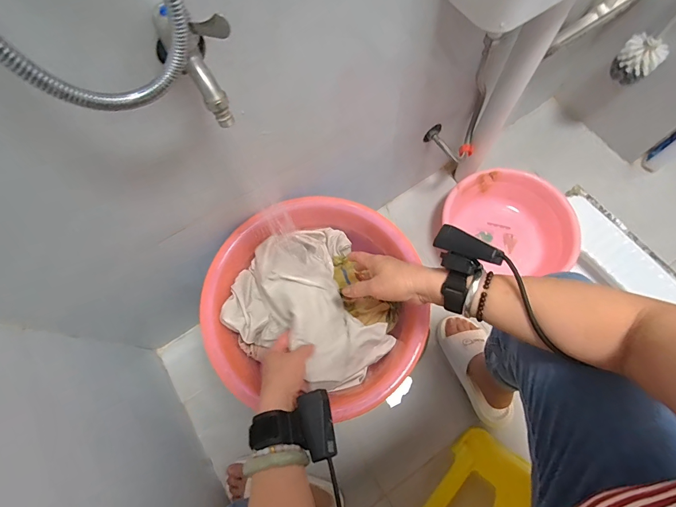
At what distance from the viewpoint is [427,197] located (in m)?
0.966

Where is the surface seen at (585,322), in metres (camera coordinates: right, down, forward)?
(0.224, 0.062, 0.322)

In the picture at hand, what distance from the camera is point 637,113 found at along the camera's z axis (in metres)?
0.952

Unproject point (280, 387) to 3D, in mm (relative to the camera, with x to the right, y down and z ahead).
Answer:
(-69, 162, 431)

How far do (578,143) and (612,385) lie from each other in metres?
0.872

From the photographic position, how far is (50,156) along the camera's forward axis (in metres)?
0.338

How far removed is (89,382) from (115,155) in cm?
38.8

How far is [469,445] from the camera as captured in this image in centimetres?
70.0

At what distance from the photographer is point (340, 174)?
28.35 inches

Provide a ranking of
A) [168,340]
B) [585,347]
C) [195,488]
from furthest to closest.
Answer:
[168,340], [195,488], [585,347]

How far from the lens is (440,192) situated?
973 mm

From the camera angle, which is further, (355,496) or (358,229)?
(355,496)

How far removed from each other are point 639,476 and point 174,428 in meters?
0.684

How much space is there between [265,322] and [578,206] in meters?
0.836

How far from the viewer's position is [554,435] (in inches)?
15.39

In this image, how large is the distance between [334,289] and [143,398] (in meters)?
0.413

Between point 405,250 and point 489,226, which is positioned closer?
point 405,250

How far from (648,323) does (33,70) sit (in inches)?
19.49

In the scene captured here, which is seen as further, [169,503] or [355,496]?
[355,496]

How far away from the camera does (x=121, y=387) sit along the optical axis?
2.016 feet

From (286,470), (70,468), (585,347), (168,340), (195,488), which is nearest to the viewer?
(585,347)

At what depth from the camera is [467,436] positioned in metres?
0.731

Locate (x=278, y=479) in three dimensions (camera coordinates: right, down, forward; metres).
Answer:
(-0.059, 0.225, 0.355)
